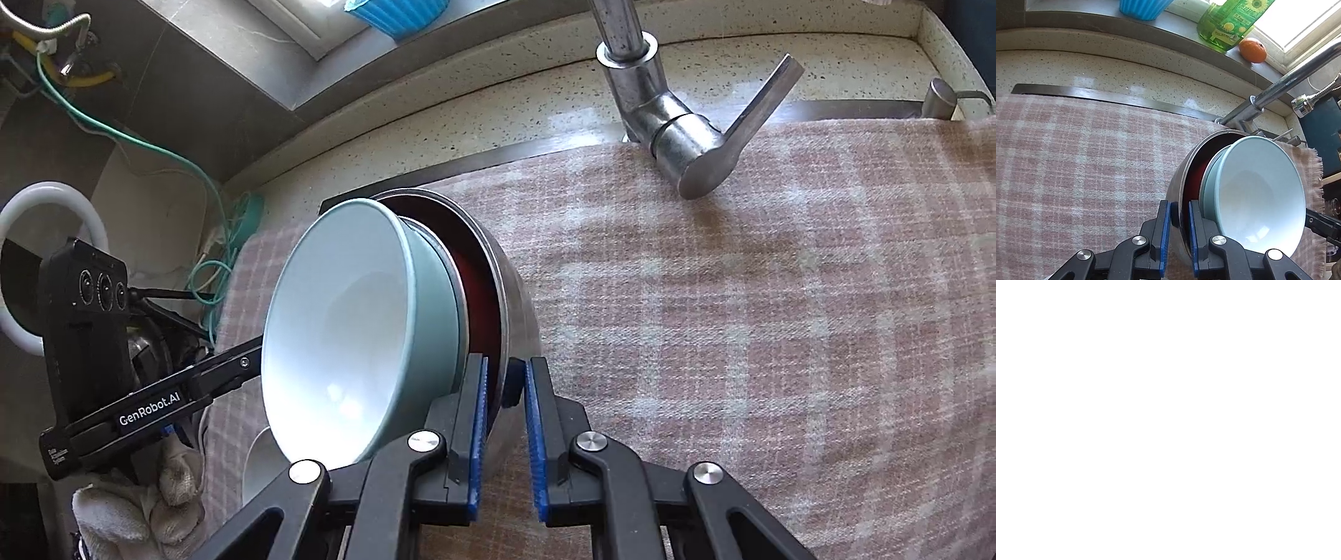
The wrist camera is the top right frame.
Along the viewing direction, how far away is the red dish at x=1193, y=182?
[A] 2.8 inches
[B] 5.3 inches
[B] 5.3 inches

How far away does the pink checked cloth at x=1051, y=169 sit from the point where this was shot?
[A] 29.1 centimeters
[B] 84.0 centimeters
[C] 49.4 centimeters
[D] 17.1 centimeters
[D] 17.1 centimeters

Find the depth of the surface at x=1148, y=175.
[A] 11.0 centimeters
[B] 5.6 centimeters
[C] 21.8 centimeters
[C] 21.8 centimeters

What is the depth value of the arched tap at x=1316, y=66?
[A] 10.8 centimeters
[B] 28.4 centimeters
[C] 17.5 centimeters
[C] 17.5 centimeters

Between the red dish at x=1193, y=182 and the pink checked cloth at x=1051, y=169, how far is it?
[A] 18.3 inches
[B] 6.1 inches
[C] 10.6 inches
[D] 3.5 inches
[B] 6.1 inches

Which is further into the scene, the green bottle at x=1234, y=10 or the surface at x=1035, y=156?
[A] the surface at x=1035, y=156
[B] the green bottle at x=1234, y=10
[B] the green bottle at x=1234, y=10

